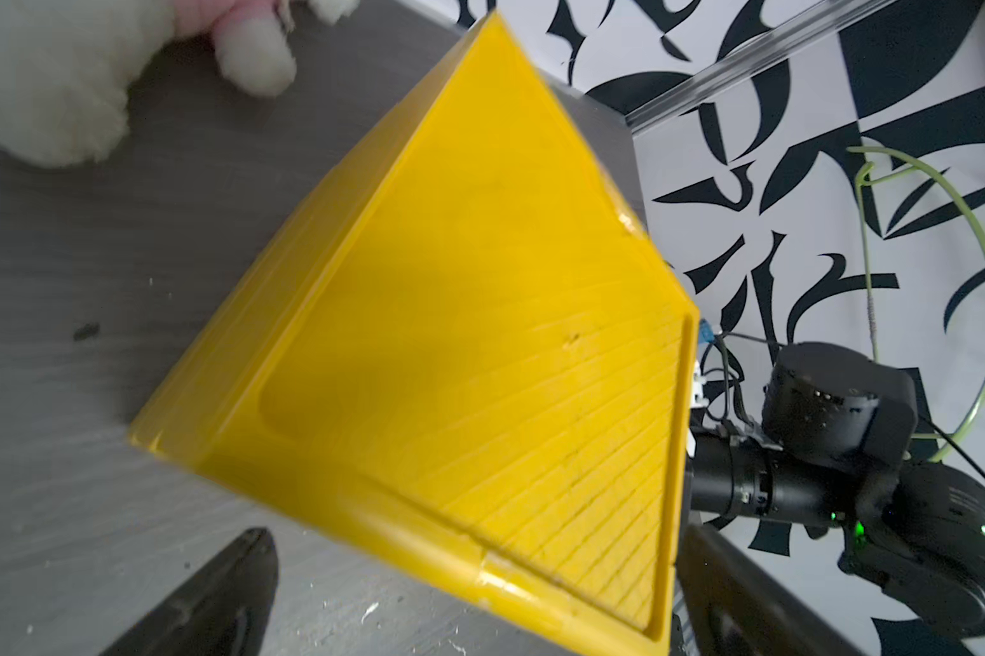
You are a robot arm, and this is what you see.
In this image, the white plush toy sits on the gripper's left.
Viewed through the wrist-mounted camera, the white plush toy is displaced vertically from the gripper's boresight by 10.4 centimeters up.
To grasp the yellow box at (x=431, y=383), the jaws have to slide left.
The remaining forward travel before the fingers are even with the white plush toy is 16.8 centimeters.
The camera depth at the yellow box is 15.0 centimeters.
